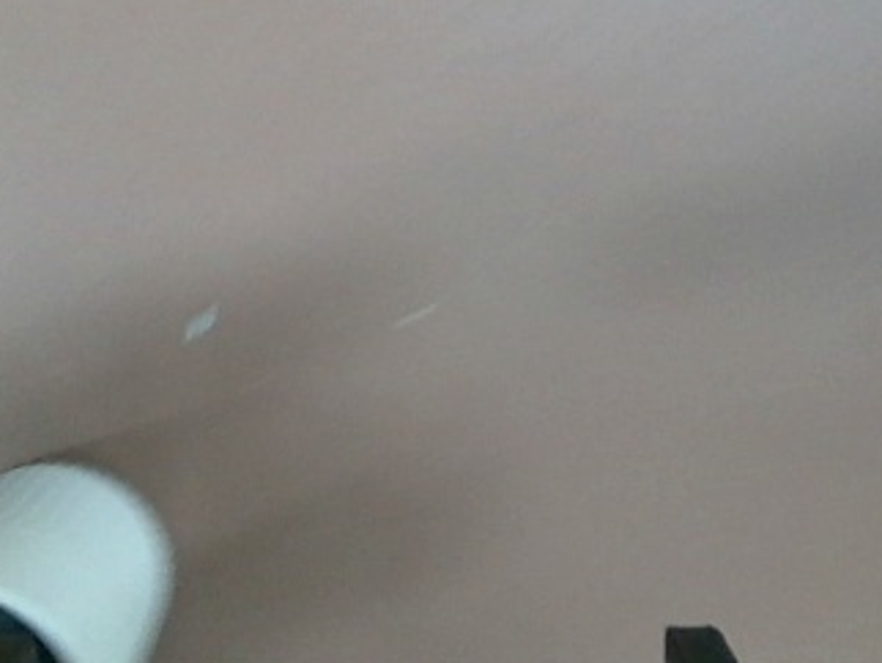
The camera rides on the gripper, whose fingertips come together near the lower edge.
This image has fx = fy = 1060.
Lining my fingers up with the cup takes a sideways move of 9cm to the left.
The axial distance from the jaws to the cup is 13cm.
